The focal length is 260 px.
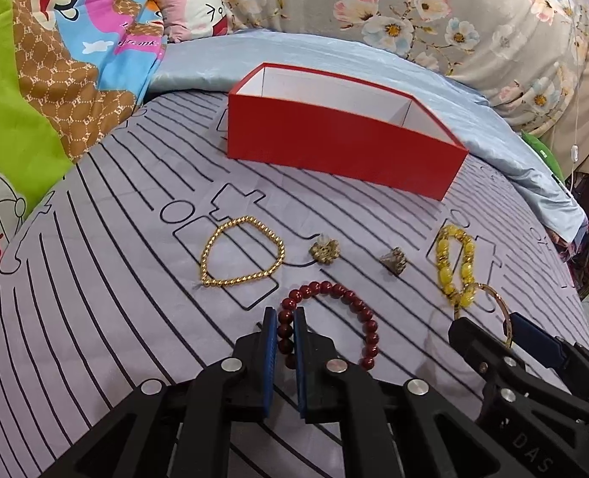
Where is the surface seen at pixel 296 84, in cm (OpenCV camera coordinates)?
(0.5, -22.1, 33.0)

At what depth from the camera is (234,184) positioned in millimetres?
207

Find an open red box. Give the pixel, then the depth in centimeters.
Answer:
(339, 144), 21.5 centimeters

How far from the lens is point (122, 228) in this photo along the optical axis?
157 millimetres

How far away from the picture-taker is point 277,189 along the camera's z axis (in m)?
0.211

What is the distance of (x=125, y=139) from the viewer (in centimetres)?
23.4

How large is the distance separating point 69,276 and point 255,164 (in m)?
0.180

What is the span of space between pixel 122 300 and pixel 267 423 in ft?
0.339

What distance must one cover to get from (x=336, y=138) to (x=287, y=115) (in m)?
0.046

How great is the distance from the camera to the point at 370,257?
0.179 m

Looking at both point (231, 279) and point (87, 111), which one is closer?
point (231, 279)

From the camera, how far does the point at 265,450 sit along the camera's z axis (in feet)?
0.296

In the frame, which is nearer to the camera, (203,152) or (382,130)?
(382,130)

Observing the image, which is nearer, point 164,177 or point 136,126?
point 164,177

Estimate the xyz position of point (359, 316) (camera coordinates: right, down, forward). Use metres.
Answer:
(0.039, 0.045, 0.147)

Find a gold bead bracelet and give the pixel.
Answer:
(243,252)

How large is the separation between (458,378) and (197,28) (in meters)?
1.022

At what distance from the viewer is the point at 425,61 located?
34.40 inches

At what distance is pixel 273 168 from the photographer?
23.2cm

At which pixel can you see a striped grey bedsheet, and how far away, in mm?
(92, 310), 115 mm
